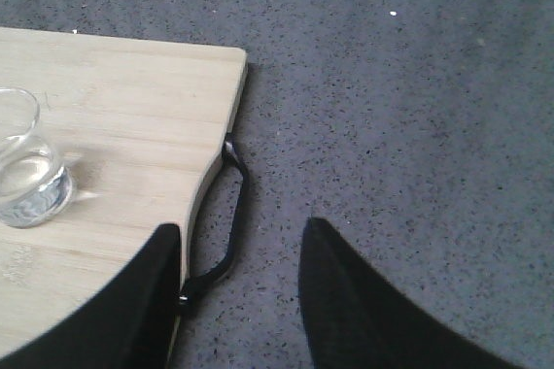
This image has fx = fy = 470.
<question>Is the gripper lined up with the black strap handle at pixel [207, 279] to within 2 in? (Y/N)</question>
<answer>N</answer>
